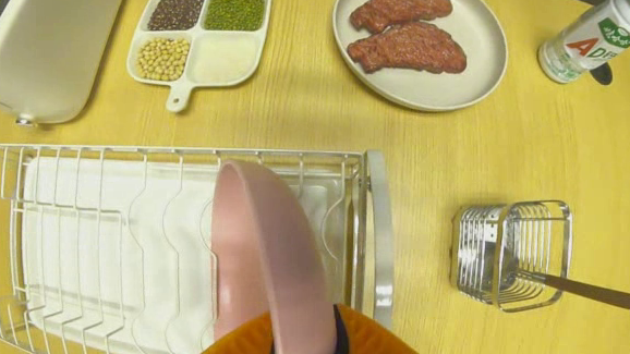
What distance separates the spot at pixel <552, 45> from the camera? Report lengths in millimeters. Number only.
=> 324
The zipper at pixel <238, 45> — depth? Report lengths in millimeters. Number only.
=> not found
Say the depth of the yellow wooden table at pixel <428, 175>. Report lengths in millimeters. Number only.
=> 337
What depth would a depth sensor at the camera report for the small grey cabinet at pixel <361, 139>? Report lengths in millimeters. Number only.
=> small grey cabinet not visible
